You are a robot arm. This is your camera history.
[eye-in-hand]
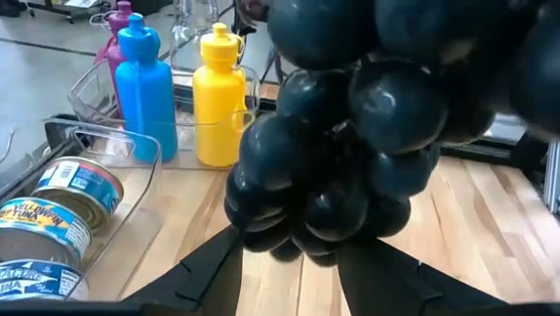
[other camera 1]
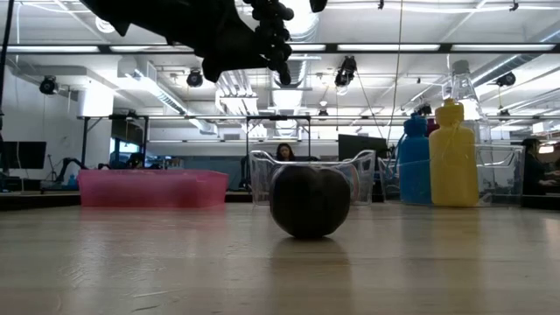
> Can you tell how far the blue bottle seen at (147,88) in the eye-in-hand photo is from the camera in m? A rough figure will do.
0.40
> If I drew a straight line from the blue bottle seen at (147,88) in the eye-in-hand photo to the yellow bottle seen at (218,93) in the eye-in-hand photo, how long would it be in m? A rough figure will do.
0.09
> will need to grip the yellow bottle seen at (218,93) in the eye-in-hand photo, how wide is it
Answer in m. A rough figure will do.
0.07
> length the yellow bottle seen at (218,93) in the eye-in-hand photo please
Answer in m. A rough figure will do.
0.19
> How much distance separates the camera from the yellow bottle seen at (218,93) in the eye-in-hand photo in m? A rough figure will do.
0.41
